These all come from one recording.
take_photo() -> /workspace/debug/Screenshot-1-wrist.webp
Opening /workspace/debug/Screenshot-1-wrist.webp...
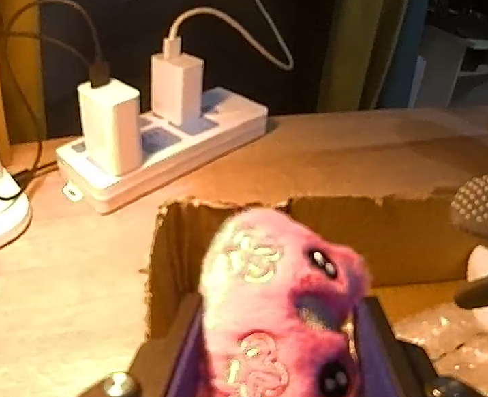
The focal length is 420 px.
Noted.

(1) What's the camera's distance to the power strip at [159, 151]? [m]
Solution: 0.317 metres.
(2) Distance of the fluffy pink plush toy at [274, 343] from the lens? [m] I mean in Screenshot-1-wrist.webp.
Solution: 0.098 metres.
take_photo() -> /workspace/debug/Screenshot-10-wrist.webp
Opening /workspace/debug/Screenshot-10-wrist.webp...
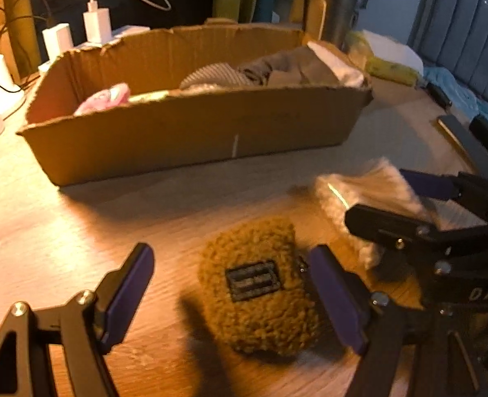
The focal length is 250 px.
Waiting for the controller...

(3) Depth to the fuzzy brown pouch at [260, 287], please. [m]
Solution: 0.109 metres.
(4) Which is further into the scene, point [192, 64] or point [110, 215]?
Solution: Point [192, 64].
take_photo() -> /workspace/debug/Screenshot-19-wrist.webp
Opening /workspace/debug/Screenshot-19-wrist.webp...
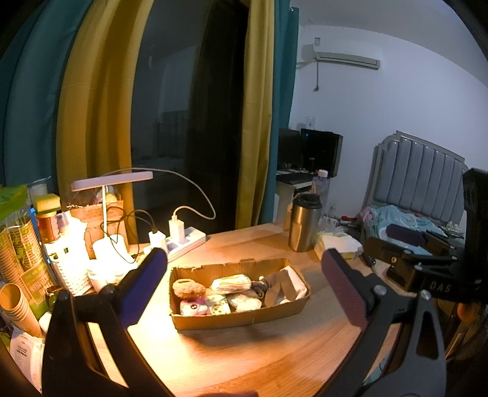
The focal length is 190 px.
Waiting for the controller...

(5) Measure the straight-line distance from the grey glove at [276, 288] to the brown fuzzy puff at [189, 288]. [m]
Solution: 0.173 metres.
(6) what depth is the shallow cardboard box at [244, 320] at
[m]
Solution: 0.284 metres.
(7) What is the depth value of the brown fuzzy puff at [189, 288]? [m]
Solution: 0.296 metres.
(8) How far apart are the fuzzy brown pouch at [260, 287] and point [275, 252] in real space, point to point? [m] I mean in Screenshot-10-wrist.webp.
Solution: 0.019 metres.
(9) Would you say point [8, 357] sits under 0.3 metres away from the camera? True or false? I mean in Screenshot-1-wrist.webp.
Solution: True.
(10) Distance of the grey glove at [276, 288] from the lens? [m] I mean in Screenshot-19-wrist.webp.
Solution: 0.343 metres.
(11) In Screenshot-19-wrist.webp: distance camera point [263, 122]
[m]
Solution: 1.034 metres.
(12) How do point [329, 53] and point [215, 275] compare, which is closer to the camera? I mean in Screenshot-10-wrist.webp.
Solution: Point [215, 275].
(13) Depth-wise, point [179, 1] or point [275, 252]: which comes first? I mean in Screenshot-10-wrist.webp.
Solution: Point [275, 252].
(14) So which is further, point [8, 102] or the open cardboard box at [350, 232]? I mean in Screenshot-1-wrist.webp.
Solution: Point [8, 102].
